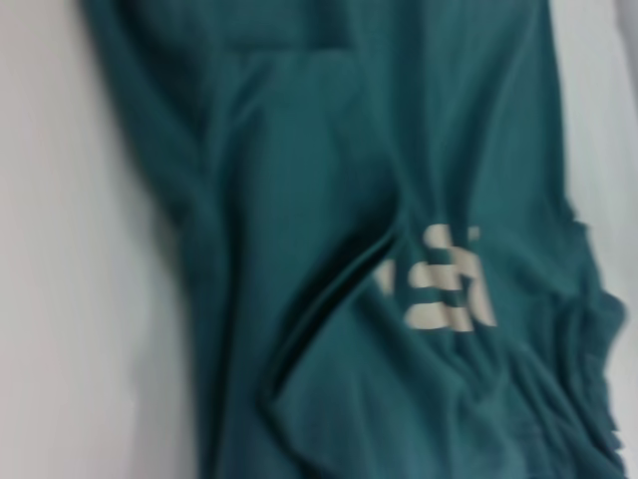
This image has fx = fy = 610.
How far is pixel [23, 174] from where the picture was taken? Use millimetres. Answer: about 169 millimeters
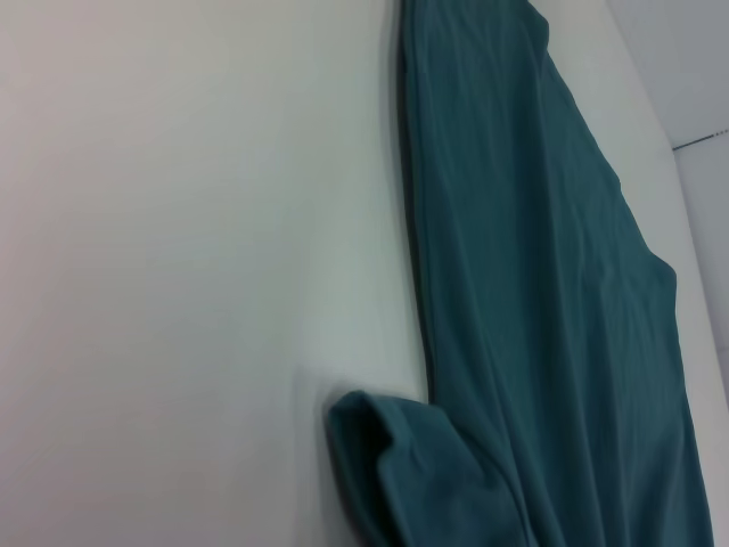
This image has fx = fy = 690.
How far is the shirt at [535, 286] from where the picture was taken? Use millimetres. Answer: about 383 millimeters
